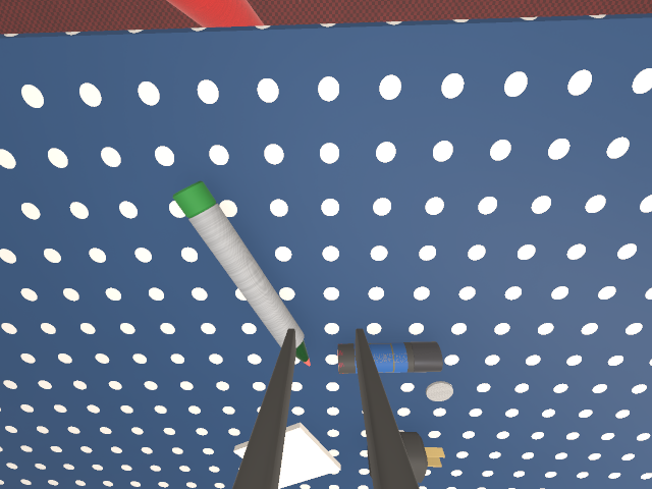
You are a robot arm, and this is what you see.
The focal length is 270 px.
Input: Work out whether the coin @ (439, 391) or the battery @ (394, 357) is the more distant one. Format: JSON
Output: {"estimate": "coin"}
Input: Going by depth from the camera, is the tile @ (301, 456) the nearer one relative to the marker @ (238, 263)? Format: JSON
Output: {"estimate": false}
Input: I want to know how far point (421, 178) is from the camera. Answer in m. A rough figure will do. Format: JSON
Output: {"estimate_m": 0.14}
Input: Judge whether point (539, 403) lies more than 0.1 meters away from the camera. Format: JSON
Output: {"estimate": true}
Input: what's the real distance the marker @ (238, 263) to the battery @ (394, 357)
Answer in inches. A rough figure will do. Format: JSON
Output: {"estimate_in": 4}
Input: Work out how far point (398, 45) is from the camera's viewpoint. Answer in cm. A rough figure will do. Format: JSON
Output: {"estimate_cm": 12}
